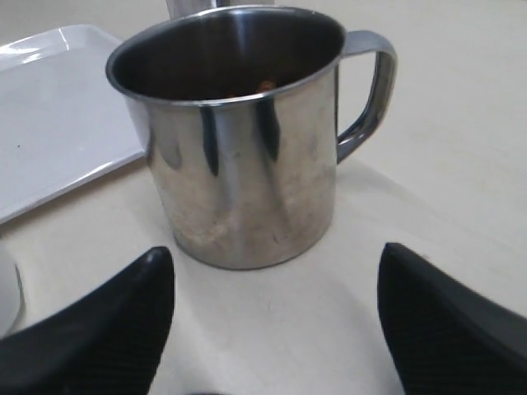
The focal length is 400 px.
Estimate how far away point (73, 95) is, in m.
0.303
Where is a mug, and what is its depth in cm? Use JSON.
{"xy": [231, 86], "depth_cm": 19.5}
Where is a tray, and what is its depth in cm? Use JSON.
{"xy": [68, 132], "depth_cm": 26.4}
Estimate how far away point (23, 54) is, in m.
0.363
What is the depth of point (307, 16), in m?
0.165
